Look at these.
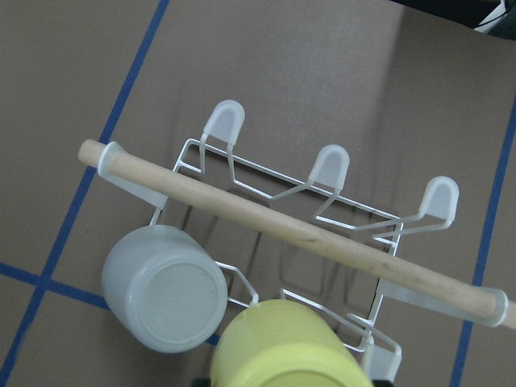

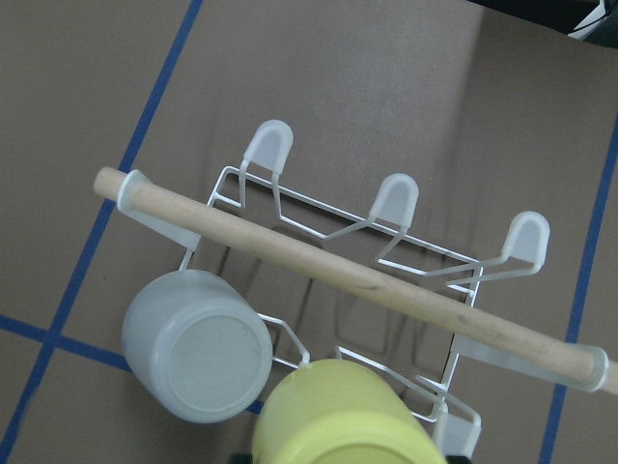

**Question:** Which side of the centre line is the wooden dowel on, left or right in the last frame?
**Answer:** Right.

